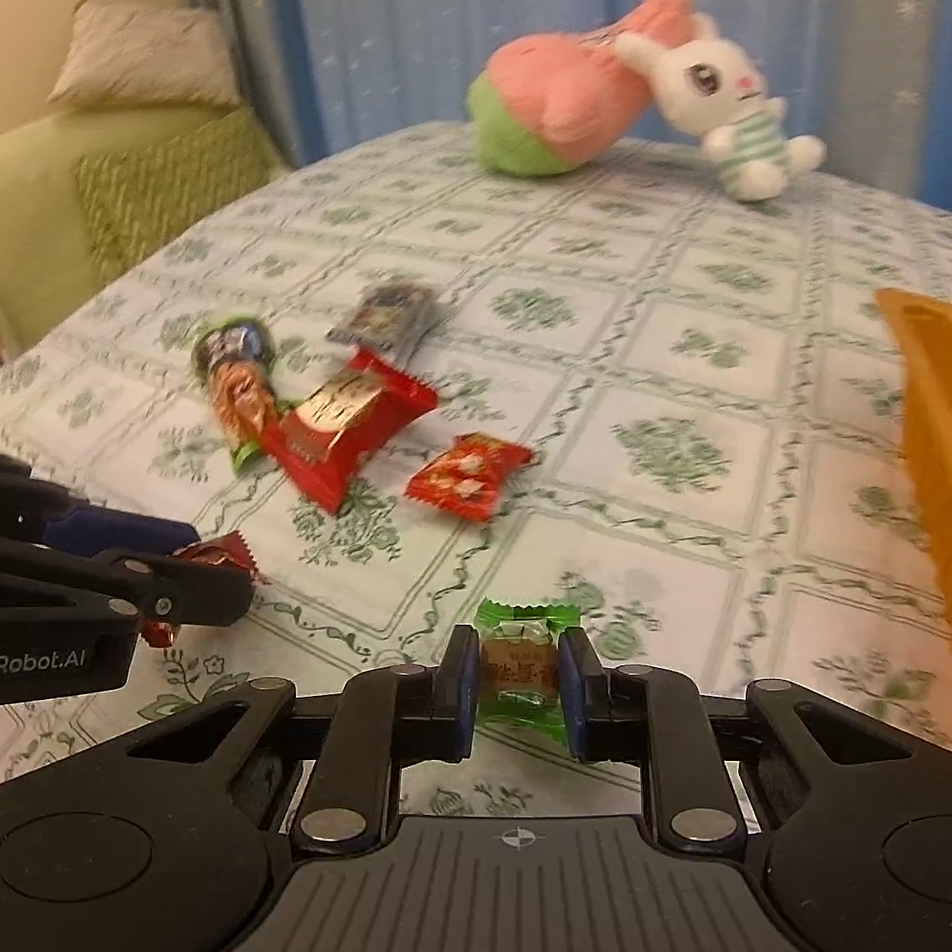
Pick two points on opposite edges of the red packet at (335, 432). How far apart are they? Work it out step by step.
Physical size ≈ 6.1 cm
Opposite edges: (291, 480), (396, 368)
Size in pixels = sqrt((396 - 291)^2 + (480 - 368)^2) = 154 px
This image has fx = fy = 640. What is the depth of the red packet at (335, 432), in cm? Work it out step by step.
Distance = focal length * physical size / size in pixels = 640 * 6.1 / 154 = 25.4 cm
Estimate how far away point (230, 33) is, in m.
1.04
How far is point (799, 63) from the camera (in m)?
0.59
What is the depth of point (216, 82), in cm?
102.4
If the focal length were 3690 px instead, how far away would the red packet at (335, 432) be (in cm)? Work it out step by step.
Distance = focal length * physical size / size in pixels = 3690 * 6.1 / 154 = 146.2 cm
